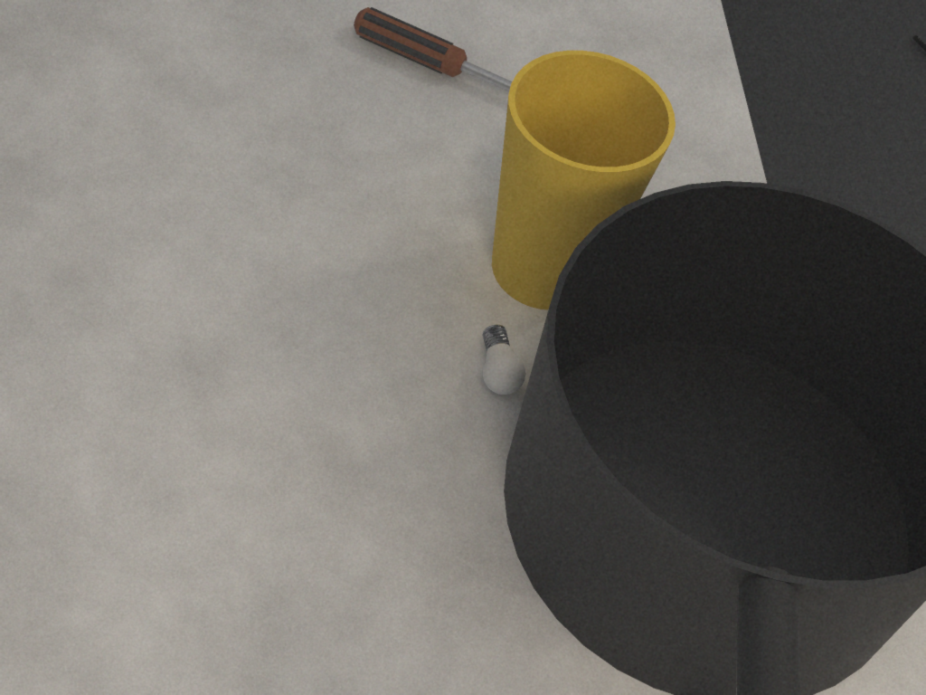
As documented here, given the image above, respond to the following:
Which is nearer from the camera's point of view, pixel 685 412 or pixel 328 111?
pixel 685 412

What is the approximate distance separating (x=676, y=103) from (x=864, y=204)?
120mm

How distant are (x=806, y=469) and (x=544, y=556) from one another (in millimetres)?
154

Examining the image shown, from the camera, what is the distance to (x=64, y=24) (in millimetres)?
816

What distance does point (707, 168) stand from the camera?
2.711 feet

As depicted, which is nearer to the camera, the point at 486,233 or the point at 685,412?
the point at 685,412

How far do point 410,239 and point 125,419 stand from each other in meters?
0.177

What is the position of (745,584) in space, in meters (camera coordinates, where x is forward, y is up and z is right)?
(0.544, -0.086, 0.103)

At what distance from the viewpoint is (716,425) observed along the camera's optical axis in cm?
71.6

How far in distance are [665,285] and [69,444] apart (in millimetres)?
283

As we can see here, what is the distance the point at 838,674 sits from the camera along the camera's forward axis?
63.2 cm

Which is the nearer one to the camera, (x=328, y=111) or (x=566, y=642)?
(x=566, y=642)

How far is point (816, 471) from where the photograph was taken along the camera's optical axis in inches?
27.92

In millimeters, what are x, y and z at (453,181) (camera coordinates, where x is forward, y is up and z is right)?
(791, 88, -5)

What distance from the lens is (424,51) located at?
0.828m

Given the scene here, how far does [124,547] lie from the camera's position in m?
0.635

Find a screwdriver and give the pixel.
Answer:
(420,46)

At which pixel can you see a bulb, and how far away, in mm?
[501, 362], 700 mm

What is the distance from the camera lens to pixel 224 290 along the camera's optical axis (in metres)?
0.725
